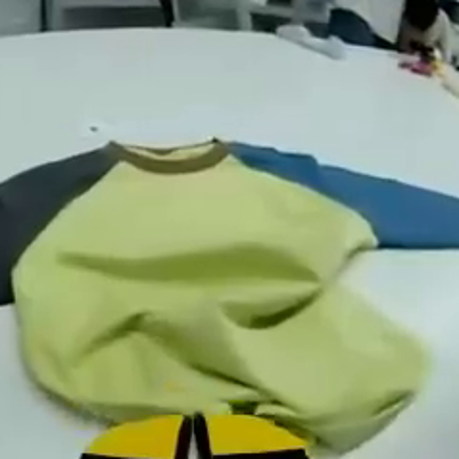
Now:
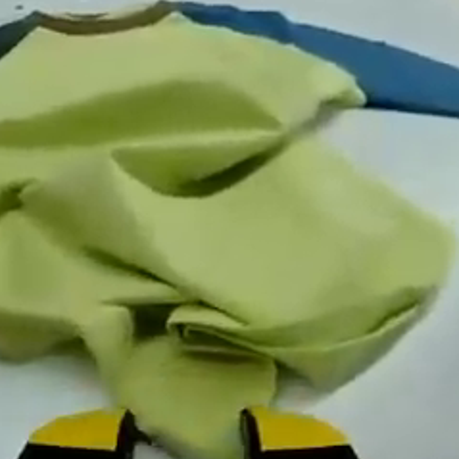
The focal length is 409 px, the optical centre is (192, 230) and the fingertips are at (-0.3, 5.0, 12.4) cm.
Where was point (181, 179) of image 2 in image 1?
[254, 316]
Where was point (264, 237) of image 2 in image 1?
[308, 358]
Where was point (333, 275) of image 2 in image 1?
[350, 384]
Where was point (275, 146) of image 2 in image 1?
[315, 293]
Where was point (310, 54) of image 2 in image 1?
[336, 201]
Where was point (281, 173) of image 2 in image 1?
[319, 313]
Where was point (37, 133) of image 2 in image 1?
[140, 269]
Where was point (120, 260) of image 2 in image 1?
[220, 373]
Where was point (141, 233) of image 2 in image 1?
[234, 356]
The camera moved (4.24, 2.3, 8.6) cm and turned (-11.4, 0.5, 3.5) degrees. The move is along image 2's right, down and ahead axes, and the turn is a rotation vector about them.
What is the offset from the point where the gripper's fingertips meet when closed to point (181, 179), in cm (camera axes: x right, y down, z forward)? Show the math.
Same point in image 1: (254, 316)
Lens distortion: small
Without the rotation = (254, 316) rotated by (11.4, -0.5, -3.5) degrees = (252, 230)
Disparity in x = 252 - 181 = 71 px
Pixels from centre = 252 - 192 = 60 px
Depth = (focal length × move right - pixels from centre × move ahead) / disparity = (409 × 4.24 - 60 × 8.6) / 71 = (1734.16 - 516) / 71 = 1218.16 / 71 = 17.2 cm
Right of the camera = (x - centre x) × depth / focal length = (181 - 192) × 17.2 / 409 = -0.5 cm
Down from the camera = (y - centre y) × depth / focal length = (179 - 230) × 17.2 / 409 = -2.1 cm
Offset = (right, down, depth) - fingertips = (-0.5, -2.1, 17.2) - (-0.3, 5.0, 12.4) = (-0.2, -7.1, 4.8) cm
Between the fingers? no
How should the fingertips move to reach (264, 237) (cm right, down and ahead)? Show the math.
Same point in image 1: (308, 358)
Lens distortion: too large to triangulate
Depth by eye ≈ 15.1 cm
Right of the camera = (x - centre x) × depth / focal length = (264 - 192) × 15.1 / 409 = 2.7 cm
Down from the camera = (y - centre y) × depth / focal length = (237 - 230) × 15.1 / 409 = 0.3 cm
Offset = (right, down, depth) - fingertips = (2.7, 0.3, 15.1) - (-0.3, 5.0, 12.4) = (3.0, -4.7, 2.7) cm
Between the fingers? no
